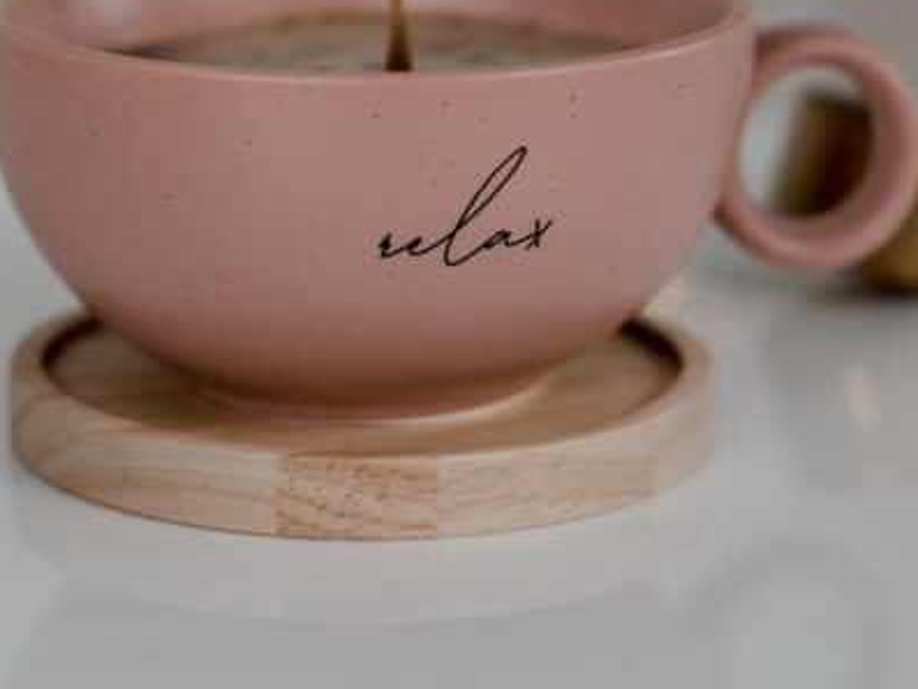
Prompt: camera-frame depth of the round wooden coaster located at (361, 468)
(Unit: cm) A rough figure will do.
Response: About 50cm.

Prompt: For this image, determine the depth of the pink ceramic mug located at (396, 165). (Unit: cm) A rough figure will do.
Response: Approximately 49cm.

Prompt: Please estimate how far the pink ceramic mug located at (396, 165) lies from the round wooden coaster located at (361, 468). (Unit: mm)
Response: Estimated: 46mm.

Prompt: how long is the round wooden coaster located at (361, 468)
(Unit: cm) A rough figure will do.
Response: I'd guess 10cm.

